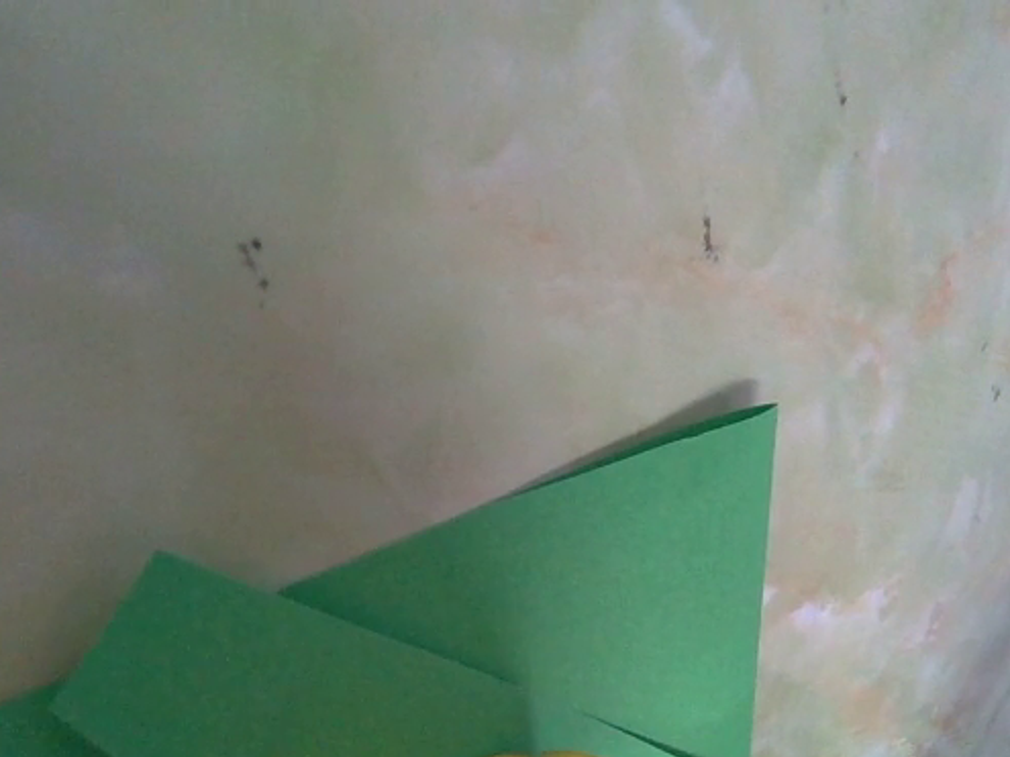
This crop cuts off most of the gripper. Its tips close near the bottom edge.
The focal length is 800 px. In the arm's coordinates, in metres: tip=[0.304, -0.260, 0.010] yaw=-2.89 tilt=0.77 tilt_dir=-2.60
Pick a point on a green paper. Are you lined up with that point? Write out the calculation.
Green paper: at (602, 586)
Where the gripper would land, going straight down: (533, 739)
Error right in the image ~ 0.006 m
Error up in the image ~ 0.019 m
Image right, in the arm's axes = (cos(yaw), sin(yaw)) = (cos(-2.89), sin(-2.89)) = (-0.969, -0.249)
Image up, in the arm's axes = (-sin(yaw), cos(yaw)) = (0.249, -0.969)
Move = error right * image right + error up * image up = 0.006 * (-0.969, -0.249) + 0.019 * (0.249, -0.969) = (-0.001, -0.020) m
New position = tip + move = (0.304, -0.260) + (-0.001, -0.020) = (0.303, -0.280) m
Distance to move = sqrt((-0.001)**2 + (-0.020)**2) = 0.02002 m
Lined up (within 0.02 m)? 0.02002 >= 0.02, so no
